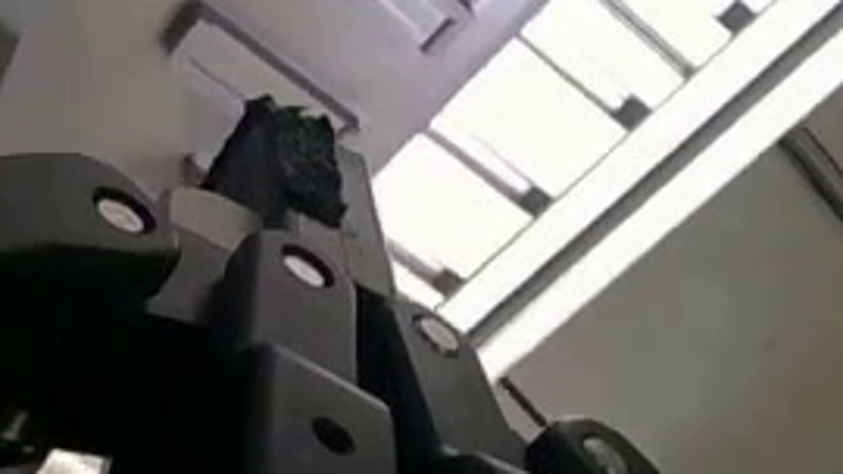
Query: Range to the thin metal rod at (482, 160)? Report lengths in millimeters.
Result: 377 mm
